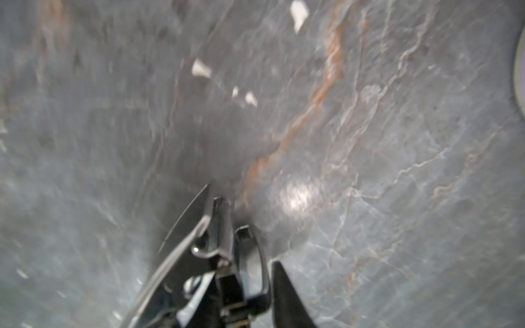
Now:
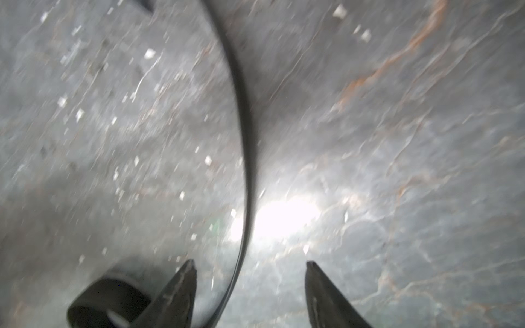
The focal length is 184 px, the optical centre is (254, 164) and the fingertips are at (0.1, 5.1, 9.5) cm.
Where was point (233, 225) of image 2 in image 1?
out of view
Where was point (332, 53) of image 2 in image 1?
[209, 132]
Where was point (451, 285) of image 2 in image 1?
out of view
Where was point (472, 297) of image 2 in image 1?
out of view
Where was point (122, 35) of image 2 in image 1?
out of view
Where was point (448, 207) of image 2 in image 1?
[402, 275]
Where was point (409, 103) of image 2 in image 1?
[332, 174]
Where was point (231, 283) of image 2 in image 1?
out of view
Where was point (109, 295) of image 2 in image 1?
out of view
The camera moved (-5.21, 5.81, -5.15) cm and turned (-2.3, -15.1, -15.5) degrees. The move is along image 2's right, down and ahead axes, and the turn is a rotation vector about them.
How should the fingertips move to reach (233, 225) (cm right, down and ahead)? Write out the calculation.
In image 1: out of view, so can't triangulate
Depth ≈ 19.6 cm
Right of the camera ≈ -2.3 cm
Down from the camera ≈ 6.1 cm
Offset = (right, down, depth) - fingertips = (-2.3, 6.1, 19.6) - (0.1, 5.1, 9.5) = (-2.4, 1.0, 10.1) cm
Would closing now pinch that exact spot? no
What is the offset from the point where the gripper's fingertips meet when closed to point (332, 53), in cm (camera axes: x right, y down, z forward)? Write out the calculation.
In image 1: (209, 132)
Lens distortion: small, but non-square pixels can throw off triangulation
Depth ≈ 13.9 cm
Right of the camera ≈ 5.9 cm
Down from the camera ≈ -7.8 cm
Offset = (right, down, depth) - fingertips = (5.9, -7.8, 13.9) - (0.1, 5.1, 9.5) = (5.8, -12.9, 4.4) cm
Would closing now pinch that exact spot? no
